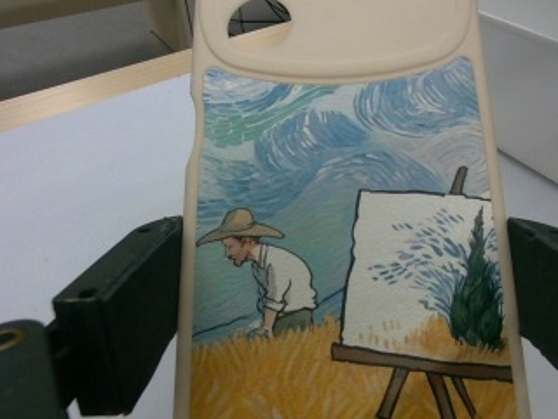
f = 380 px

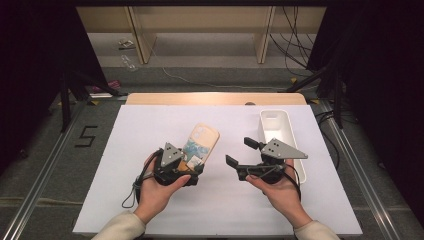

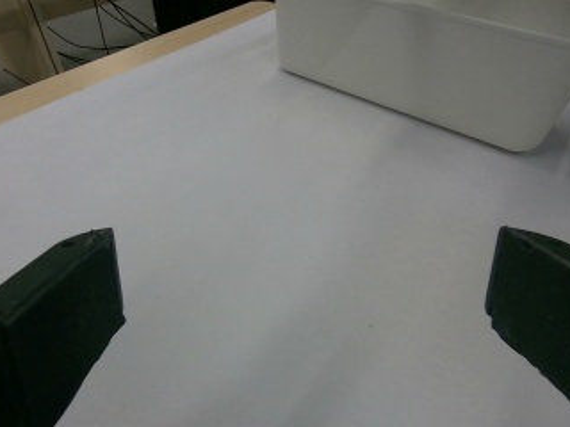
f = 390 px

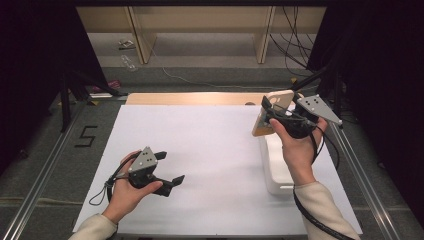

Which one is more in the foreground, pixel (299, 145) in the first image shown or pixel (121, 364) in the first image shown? Pixel (121, 364) in the first image shown
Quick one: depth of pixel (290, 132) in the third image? 0.344 meters
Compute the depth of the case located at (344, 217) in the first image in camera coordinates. 0.081 meters
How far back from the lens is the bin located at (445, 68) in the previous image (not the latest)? 0.316 meters
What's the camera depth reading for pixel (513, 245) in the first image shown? 0.078 meters
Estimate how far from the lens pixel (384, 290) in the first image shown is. 0.077 meters
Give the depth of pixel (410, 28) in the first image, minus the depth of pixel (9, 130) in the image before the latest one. -0.237 meters
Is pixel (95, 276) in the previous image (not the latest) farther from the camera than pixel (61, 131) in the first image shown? No
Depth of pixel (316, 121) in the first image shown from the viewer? 0.086 meters
